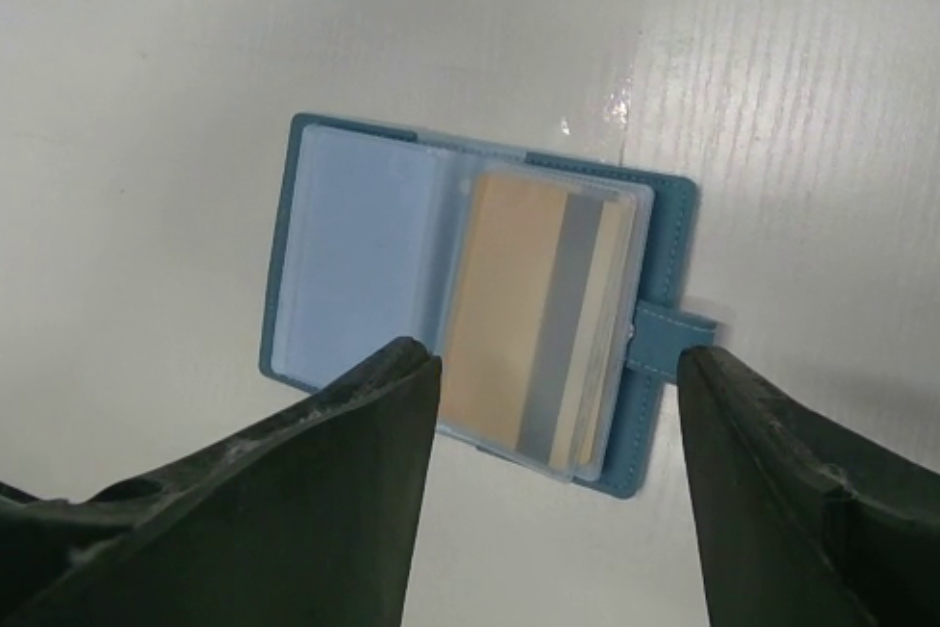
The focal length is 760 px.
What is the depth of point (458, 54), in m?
0.26
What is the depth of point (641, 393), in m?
0.24
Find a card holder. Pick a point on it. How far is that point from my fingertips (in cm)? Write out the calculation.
Where the fingertips would meet: pixel (555, 360), depth ≈ 14.9 cm
Card holder: pixel (531, 266), depth ≈ 24.4 cm
Forward = object depth - fingertip depth = 24.4 - 14.9 = 9.5 cm
Right of the fingertips ≈ -0.9 cm
Down from the fingertips ≈ -1.8 cm
Distance = √(forward² + right² + down²) = √(9.5² + (-0.9)² + (-1.8)²) = 9.7 cm
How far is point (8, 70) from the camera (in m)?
0.35
